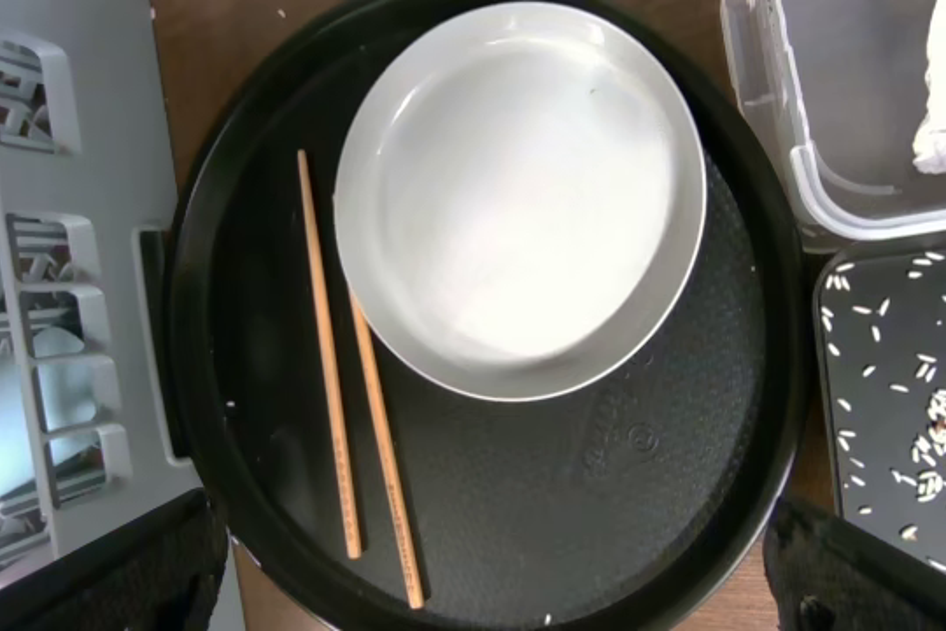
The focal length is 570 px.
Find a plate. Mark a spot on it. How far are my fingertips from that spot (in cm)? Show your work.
Where the fingertips would meet: pixel (491, 522), depth ≈ 9.5 cm
Plate: pixel (524, 193), depth ≈ 29.0 cm
Ahead = object depth - fingertip depth = 29.0 - 9.5 = 19.5 cm
Right of the fingertips ≈ 1.6 cm
Down from the fingertips ≈ -9.6 cm
Total distance = √(ahead² + right² + down²) = √(19.5² + 1.6² + (-9.6)²) = 21.8 cm
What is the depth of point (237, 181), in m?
0.35
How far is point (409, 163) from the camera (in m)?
0.31
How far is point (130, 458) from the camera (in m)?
0.33
